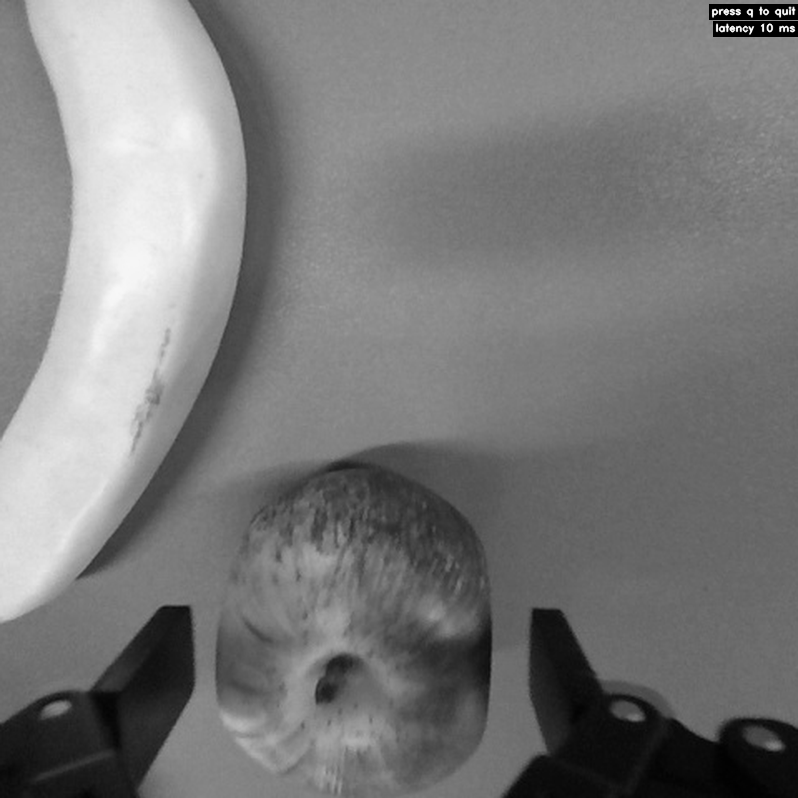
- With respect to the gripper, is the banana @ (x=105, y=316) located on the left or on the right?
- Left.
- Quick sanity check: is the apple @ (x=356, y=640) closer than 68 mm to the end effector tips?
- Yes.
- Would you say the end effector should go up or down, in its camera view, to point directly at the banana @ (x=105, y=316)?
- Up.
